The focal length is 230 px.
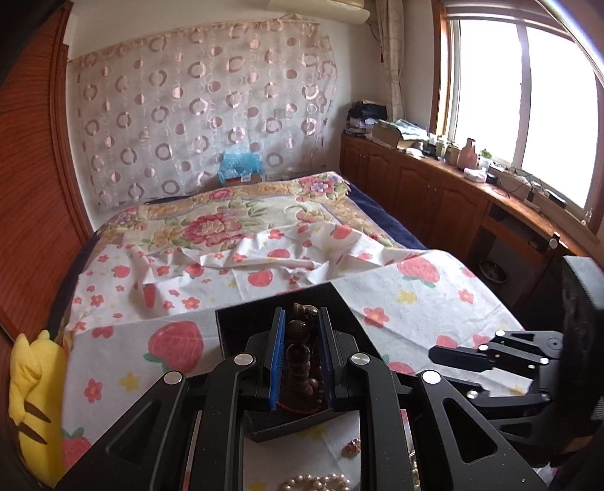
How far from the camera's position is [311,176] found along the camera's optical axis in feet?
4.547

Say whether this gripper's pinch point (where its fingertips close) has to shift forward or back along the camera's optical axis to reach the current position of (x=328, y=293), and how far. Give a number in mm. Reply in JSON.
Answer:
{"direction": "forward", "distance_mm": 117}

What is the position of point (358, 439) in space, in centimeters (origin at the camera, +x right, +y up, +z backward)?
(5.2, -16.8, -16.1)

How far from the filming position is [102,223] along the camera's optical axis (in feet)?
4.922

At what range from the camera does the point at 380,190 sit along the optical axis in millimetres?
1748

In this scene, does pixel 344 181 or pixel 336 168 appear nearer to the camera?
pixel 344 181

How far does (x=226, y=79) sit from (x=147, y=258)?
5.016 feet

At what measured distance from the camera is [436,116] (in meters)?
1.377

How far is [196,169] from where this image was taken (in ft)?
5.618

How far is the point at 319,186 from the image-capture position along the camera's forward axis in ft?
4.305

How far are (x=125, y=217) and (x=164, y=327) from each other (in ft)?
3.567

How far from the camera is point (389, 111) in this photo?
1.671 meters

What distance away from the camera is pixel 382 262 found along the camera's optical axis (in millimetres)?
641

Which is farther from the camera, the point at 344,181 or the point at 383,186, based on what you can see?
the point at 383,186

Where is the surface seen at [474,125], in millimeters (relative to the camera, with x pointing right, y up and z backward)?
(1366, 1037, -1231)

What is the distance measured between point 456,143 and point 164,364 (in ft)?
6.550

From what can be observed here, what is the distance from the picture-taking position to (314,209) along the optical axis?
3.721 ft

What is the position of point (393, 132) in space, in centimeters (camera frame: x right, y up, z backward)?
(67.2, 91.0, -142.6)

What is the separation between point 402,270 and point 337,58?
2.149m

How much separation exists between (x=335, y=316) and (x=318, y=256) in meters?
0.553

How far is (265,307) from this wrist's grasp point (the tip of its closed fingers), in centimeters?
11.2

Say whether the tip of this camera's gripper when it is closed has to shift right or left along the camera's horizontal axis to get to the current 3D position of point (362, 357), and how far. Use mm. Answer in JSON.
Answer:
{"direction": "right", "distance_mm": 22}

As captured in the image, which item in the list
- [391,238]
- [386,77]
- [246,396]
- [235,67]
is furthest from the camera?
[386,77]

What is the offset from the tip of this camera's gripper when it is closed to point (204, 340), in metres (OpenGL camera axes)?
(-0.116, -0.065, -0.118)

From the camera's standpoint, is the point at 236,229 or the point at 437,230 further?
the point at 437,230

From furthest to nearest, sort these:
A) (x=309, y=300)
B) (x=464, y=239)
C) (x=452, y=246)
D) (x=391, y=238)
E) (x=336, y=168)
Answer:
(x=336, y=168) → (x=452, y=246) → (x=464, y=239) → (x=391, y=238) → (x=309, y=300)

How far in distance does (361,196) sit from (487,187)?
78.3cm
